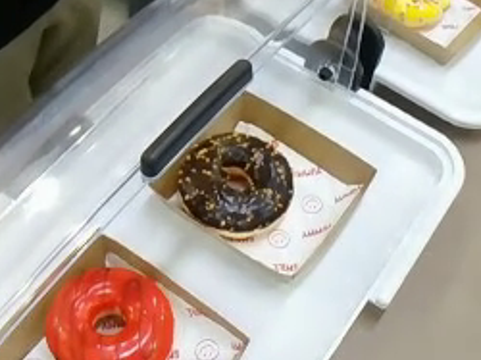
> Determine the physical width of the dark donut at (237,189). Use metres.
0.091 metres, roughly.
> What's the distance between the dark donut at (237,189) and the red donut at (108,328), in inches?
Around 5.9 inches, point to point.
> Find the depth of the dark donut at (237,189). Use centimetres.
Looks like 54.9 centimetres.
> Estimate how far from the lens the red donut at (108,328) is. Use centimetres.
The camera is 48.9 centimetres from the red donut at (108,328).
